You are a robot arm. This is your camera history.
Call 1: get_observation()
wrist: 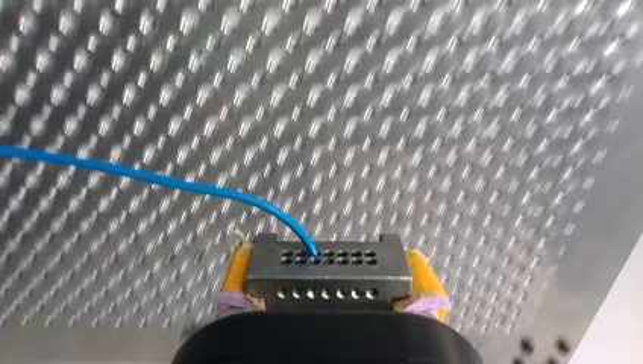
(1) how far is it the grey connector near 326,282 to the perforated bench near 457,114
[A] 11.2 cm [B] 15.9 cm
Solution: [B]
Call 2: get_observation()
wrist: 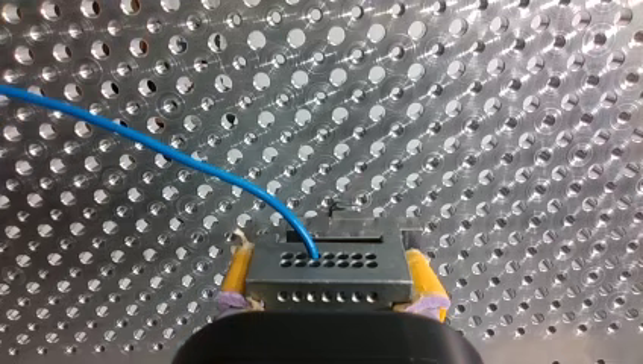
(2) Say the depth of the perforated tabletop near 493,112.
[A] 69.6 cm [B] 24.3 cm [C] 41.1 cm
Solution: [B]
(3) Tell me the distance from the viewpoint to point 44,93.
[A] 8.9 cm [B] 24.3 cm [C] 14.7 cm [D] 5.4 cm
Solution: [B]
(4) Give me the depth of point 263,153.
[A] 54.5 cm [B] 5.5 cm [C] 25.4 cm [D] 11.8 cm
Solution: [C]
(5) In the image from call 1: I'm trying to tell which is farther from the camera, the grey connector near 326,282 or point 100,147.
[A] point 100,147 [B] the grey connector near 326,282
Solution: [A]
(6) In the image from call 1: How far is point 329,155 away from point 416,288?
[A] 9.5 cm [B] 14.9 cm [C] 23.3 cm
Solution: [B]
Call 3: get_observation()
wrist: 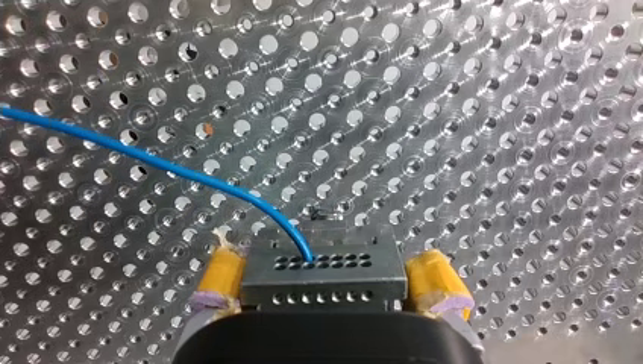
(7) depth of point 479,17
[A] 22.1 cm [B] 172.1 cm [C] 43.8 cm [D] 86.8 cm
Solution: [A]
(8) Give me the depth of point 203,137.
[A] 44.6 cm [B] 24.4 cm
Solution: [B]
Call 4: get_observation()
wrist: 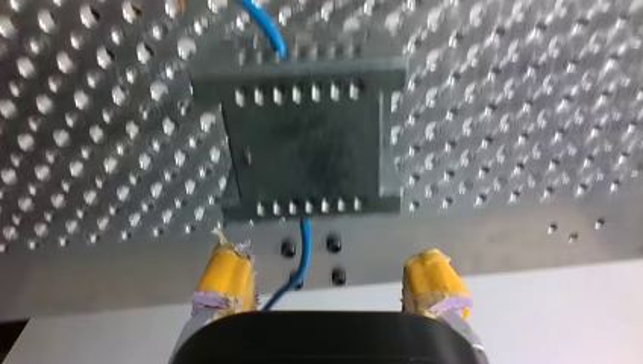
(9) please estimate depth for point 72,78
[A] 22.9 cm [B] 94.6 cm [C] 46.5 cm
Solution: [A]
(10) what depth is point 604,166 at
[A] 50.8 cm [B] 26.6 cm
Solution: [B]
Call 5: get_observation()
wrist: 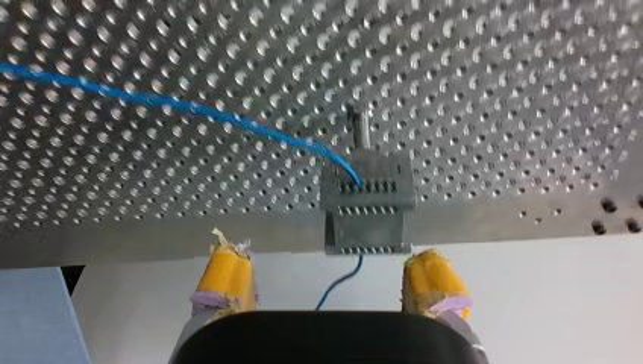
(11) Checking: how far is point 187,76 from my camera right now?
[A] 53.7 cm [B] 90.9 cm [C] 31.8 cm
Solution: [C]
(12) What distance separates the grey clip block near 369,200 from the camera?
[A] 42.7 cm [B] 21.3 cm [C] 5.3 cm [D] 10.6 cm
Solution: [B]
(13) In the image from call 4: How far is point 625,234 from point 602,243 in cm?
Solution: 1.4 cm.
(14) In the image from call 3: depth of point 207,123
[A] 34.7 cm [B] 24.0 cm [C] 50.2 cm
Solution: [B]
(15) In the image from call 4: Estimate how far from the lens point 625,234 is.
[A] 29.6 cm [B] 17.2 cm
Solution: [A]
